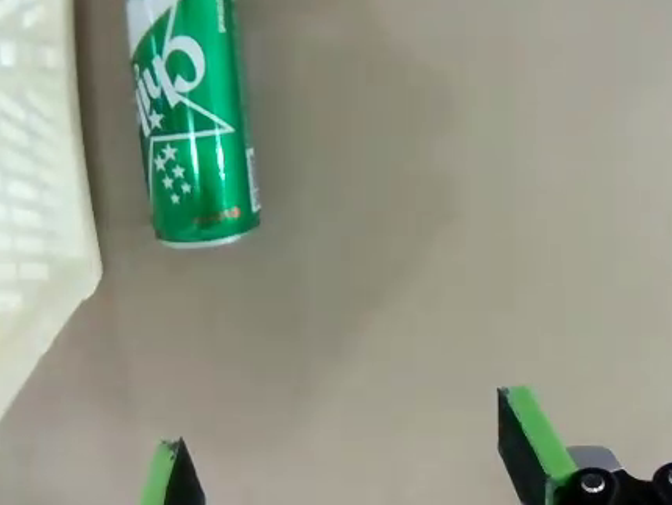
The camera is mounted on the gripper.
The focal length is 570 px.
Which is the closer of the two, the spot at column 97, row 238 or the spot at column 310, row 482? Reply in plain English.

Of the spot at column 97, row 238 and the spot at column 310, row 482, the camera is closer to the spot at column 97, row 238.

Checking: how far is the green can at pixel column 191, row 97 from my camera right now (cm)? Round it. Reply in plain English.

The z-distance from the camera to the green can at pixel column 191, row 97 is 23 cm.

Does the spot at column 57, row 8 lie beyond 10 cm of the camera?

yes

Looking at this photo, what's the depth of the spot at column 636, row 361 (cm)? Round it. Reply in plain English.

The camera is separated from the spot at column 636, row 361 by 37 cm.

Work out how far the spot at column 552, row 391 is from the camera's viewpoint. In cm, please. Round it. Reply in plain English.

The distance from the camera to the spot at column 552, row 391 is 36 cm.

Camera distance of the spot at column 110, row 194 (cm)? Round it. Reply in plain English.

The spot at column 110, row 194 lies at roughly 28 cm from the camera.

